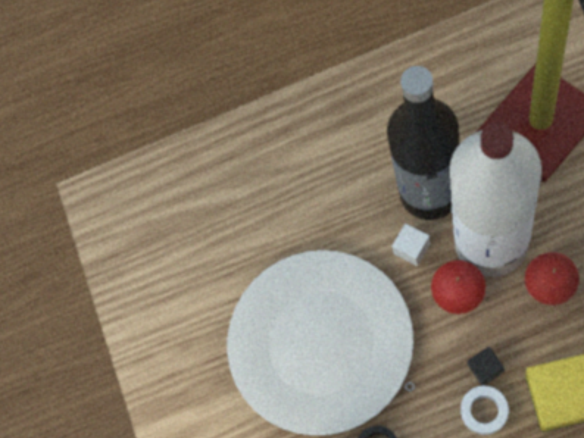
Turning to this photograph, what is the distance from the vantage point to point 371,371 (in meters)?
1.155

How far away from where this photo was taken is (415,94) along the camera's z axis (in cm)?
93.6

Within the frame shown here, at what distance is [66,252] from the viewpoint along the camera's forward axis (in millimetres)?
2158

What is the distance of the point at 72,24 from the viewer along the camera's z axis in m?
2.344

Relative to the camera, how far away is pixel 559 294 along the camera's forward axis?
1105 millimetres

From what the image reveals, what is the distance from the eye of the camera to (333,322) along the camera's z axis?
1.184 metres

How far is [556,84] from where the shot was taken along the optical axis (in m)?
1.099

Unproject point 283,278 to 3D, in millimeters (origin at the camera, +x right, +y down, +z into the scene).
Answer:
(-10, 72, 1202)

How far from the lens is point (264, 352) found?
3.887 feet

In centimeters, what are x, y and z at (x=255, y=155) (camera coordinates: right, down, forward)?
(-4.7, -8.1, 127.7)

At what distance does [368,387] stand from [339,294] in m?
0.118

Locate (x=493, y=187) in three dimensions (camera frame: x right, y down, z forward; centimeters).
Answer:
(19.0, -3.0, 93.5)

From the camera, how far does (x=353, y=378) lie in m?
1.158
